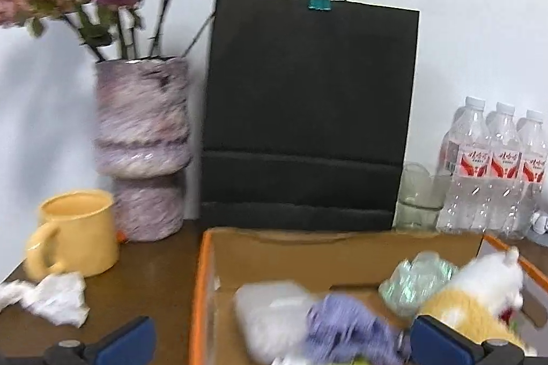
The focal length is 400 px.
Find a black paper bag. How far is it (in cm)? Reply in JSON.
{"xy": [307, 113], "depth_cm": 47.0}
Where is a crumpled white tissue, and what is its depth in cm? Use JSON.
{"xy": [42, 299], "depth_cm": 34.5}
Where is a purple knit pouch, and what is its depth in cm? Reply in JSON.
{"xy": [348, 334], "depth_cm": 25.8}
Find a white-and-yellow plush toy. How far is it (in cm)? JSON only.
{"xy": [484, 290], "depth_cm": 30.3}
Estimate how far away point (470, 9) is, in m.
0.524
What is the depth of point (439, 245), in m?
0.442
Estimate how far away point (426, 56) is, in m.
0.554
